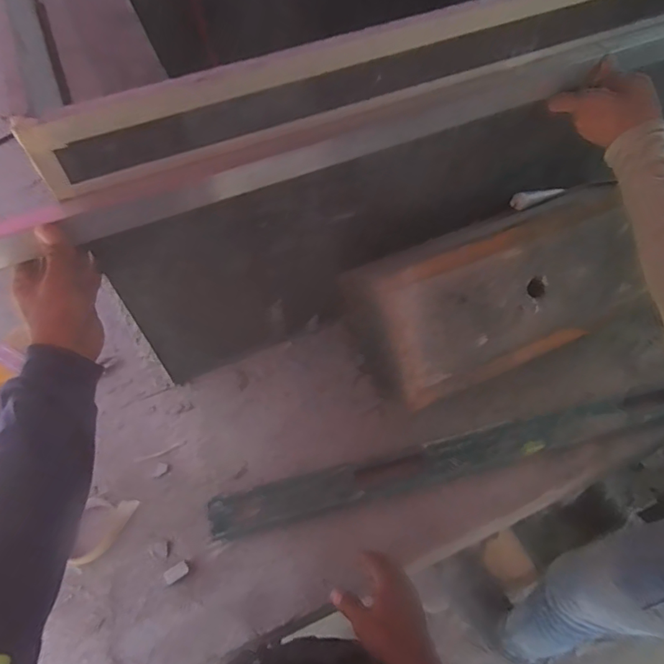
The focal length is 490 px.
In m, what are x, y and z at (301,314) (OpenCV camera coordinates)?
(-0.053, -0.030, 0.841)

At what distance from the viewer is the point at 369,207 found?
0.685 metres

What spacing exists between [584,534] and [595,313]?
0.579m

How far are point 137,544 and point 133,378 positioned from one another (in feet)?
0.898

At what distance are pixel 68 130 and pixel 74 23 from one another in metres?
0.524

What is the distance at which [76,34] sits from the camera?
800 millimetres

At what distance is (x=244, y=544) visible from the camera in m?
0.700

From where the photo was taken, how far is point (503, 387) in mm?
852

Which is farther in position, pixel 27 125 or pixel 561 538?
pixel 561 538

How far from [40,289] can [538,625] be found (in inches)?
40.86

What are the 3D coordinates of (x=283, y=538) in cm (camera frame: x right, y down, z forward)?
(-6.9, 29.2, 69.8)

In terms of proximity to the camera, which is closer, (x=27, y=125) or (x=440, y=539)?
(x=27, y=125)

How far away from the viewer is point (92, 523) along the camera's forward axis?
716mm

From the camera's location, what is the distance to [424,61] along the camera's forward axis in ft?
1.815

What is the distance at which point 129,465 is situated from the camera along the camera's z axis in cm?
76.2

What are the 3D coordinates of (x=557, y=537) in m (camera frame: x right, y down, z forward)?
(0.510, 0.465, 1.112)

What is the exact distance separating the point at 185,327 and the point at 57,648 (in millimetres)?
447

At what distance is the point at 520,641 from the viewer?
1039 mm

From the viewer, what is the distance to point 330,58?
1.648 ft

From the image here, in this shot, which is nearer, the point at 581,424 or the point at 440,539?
the point at 440,539

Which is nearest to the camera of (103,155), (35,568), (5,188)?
(35,568)

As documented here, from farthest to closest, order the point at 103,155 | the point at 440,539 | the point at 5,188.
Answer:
1. the point at 5,188
2. the point at 440,539
3. the point at 103,155

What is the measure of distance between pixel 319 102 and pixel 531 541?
3.461 feet
